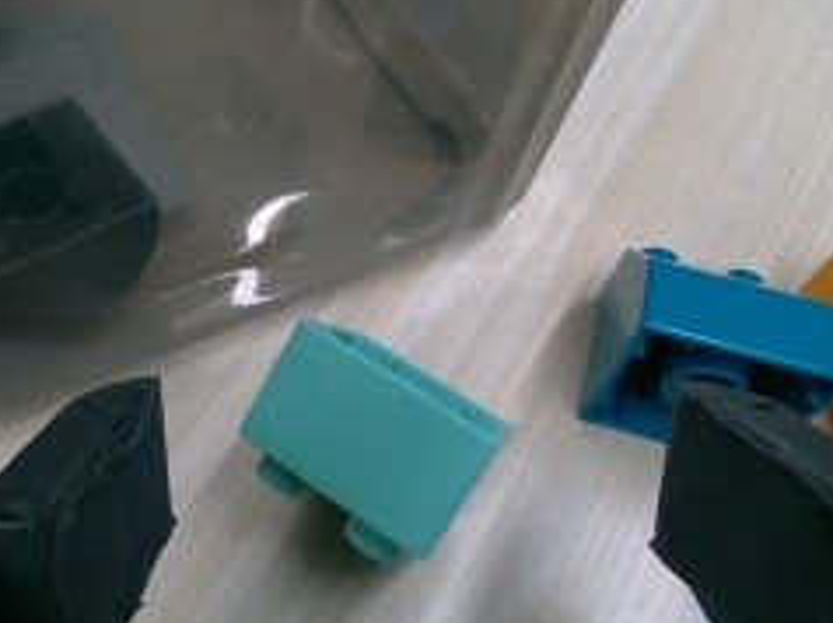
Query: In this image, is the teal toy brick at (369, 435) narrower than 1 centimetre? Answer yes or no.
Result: No.
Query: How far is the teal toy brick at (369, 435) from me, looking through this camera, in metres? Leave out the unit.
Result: 0.105
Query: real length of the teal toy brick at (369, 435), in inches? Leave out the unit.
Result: 1.2
